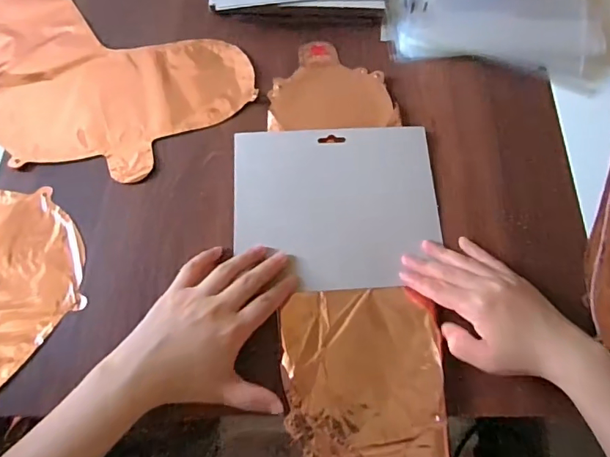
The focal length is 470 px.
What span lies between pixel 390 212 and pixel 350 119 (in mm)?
110

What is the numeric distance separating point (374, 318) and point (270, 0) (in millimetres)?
371

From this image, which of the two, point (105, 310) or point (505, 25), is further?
point (505, 25)

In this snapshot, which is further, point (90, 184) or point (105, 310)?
point (90, 184)

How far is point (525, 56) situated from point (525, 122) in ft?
0.29

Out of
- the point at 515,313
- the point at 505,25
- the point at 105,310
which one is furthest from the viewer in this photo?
the point at 505,25

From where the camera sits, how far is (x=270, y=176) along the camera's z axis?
0.47 metres

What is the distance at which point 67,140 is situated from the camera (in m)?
0.48

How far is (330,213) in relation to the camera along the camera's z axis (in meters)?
0.46

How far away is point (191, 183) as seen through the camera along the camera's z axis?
1.518ft

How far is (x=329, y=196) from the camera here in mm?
466

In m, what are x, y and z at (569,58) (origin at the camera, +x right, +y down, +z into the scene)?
(0.298, -0.192, 0.504)

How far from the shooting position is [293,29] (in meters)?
0.54

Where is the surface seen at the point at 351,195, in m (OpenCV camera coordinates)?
(0.047, -0.034, 0.465)

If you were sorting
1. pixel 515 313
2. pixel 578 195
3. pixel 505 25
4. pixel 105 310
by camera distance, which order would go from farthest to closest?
pixel 505 25 → pixel 578 195 → pixel 105 310 → pixel 515 313

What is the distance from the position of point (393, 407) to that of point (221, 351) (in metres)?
0.14

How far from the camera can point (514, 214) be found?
1.493 feet

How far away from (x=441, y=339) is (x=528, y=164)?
21.2 cm

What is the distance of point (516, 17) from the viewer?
0.52 meters

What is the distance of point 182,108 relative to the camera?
19.25 inches

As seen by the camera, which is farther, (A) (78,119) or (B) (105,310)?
(A) (78,119)

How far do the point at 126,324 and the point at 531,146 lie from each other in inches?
16.86

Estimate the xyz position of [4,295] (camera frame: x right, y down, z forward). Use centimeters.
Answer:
(-25.7, 5.7, 42.7)
